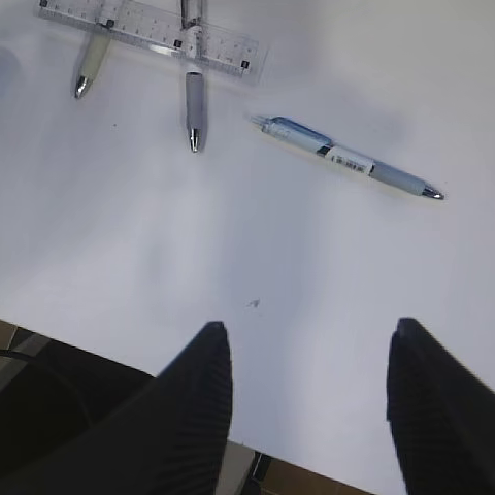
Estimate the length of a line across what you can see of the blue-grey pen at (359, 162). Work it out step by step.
Real size ≈ 14.6 cm
Endpoints: (255, 116), (441, 199)
Size in the image = √((441 - 255)² + (199 - 116)²) = 204 px
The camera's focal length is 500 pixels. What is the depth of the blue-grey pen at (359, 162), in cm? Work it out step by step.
Depth = focal length · real size / size in the image = 500 · 14.6 / 204 = 35.8 cm
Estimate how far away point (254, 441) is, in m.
0.361
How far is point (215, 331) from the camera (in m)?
0.110
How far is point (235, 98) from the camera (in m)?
0.369
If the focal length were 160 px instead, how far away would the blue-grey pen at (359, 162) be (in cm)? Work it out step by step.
Depth = focal length · real size / size in the image = 160 · 14.6 / 204 = 11.5 cm
